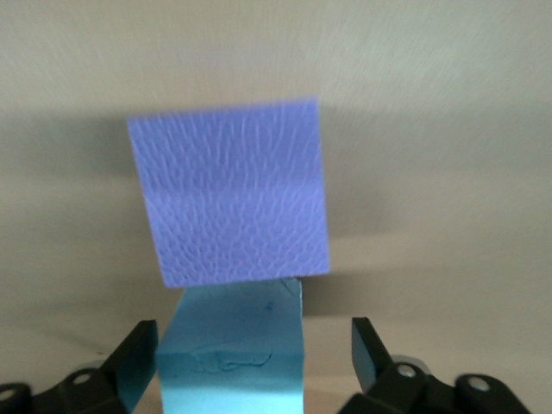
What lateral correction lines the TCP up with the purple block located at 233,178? The lateral offset of the purple block located at 233,178 from the gripper fingertips is 0.4 cm to the left.
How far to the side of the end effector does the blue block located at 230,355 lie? Taken left-right from the claw, the blue block located at 230,355 is located 0.7 cm to the left.
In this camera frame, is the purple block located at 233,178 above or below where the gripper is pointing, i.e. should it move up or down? Seen from the hand camera, aiming at the purple block located at 233,178 calls for a shift up.
